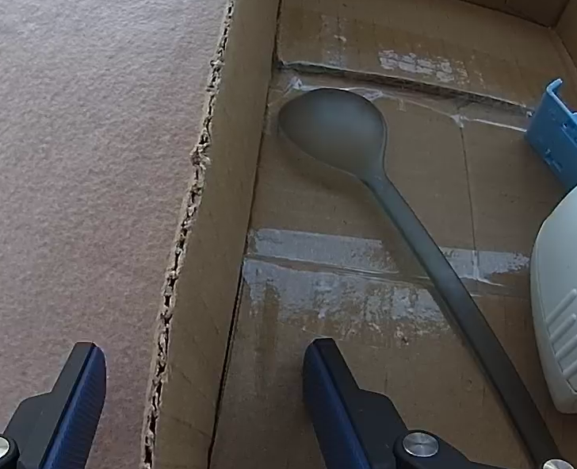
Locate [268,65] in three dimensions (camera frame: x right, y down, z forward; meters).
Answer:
(-0.006, -0.062, 0.172)

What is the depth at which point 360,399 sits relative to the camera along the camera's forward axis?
97 mm

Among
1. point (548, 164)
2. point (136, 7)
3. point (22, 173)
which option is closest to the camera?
point (22, 173)

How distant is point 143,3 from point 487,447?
223mm

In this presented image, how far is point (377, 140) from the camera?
0.17 meters

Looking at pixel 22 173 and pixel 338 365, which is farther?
pixel 22 173

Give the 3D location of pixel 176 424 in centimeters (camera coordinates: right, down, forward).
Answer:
(-1.8, 3.2, 7.7)

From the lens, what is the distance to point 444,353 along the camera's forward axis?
0.458ft

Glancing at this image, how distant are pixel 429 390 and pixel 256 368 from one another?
2.02 inches

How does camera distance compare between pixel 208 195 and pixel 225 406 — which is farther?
pixel 225 406

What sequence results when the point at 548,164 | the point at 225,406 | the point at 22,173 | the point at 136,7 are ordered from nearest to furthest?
the point at 225,406 → the point at 22,173 → the point at 548,164 → the point at 136,7

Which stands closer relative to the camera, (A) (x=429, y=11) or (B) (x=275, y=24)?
(B) (x=275, y=24)

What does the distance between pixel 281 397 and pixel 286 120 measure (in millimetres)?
94

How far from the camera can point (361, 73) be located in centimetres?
18.6

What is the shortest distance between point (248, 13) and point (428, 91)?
0.09 m

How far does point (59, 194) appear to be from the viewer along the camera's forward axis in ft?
0.49

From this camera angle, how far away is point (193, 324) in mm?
90

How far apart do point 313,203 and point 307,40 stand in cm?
7.6

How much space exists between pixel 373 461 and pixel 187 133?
0.420ft

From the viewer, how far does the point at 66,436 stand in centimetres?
8.0

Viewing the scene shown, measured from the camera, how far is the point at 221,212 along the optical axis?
10.7 centimetres

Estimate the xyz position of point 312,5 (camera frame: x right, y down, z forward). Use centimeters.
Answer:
(1.4, -10.2, 20.2)

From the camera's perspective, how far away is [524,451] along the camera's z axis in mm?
128
